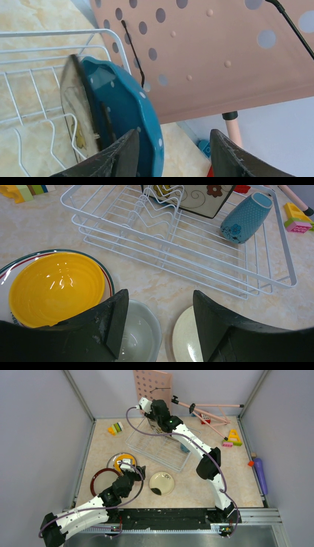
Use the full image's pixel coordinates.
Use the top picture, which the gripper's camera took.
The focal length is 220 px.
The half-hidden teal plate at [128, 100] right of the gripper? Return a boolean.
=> false
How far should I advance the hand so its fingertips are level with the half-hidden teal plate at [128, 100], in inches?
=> 2.7 inches
